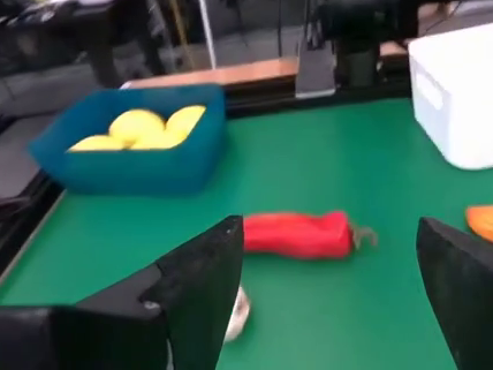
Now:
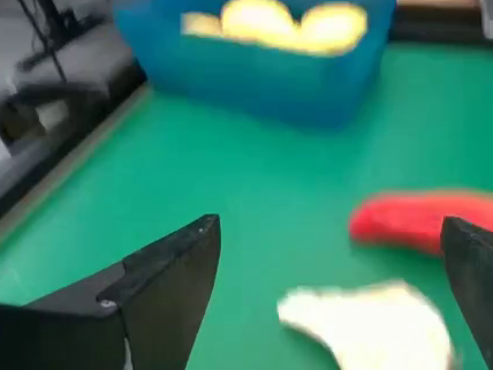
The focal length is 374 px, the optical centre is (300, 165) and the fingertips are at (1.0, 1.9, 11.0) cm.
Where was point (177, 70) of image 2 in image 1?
[82, 176]
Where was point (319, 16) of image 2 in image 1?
[177, 116]
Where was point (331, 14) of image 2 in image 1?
[184, 113]
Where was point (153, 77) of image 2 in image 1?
[66, 185]
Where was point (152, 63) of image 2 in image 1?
[62, 176]
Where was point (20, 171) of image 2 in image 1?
out of view
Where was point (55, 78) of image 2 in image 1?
out of view
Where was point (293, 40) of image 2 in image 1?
[160, 136]
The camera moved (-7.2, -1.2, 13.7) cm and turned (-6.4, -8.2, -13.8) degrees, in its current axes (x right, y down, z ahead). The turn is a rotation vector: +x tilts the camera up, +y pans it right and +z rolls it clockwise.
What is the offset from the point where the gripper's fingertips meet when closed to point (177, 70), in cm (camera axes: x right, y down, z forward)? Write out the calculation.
Same point in image 1: (82, 176)
Lens distortion: small, but the shift is too small to rely on once the turn is undone
Depth ≈ 27.7 cm
Right of the camera = (x − centre x) × depth ÷ focal length = (177 − 300) × 27.7 ÷ 374 = -9.1 cm
Down from the camera = (y − centre y) × depth ÷ focal length = (70 − 165) × 27.7 ÷ 374 = -7.0 cm
Offset = (right, down, depth) − fingertips = (-9.1, -7.0, 27.7) − (1.0, 1.9, 11.0) = (-10.1, -8.9, 16.7) cm
Between the fingers? no
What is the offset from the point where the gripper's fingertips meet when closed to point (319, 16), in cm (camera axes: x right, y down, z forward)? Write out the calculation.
Same point in image 1: (177, 116)
Lens distortion: small
With the camera's turn undone = (177, 116) rotated by (6.4, 8.2, 13.8) degrees = (251, 54)
Disparity in x = 251 − 319 = -68 px
Pixels from centre = 251 − 300 = -49 px
Depth = (focal length × move right − pixels from centre × move ahead) ÷ disparity = (374 × (-7.2) − (-49) × 13.7) ÷ (-68) = (-2692.8 − (-671.3)) ÷ (-68) = -2021.5 ÷ (-68) = 29.7 cm
Right of the camera = (x − centre x) × depth ÷ focal length = (319 − 300) × 29.7 ÷ 374 = 1.5 cm
Down from the camera = (y − centre y) × depth ÷ focal length = (16 − 165) × 29.7 ÷ 374 = -11.8 cm
Offset = (right, down, depth) − fingertips = (1.5, -11.8, 29.7) − (1.0, 1.9, 11.0) = (0.5, -13.7, 18.7) cm
Between the fingers? no
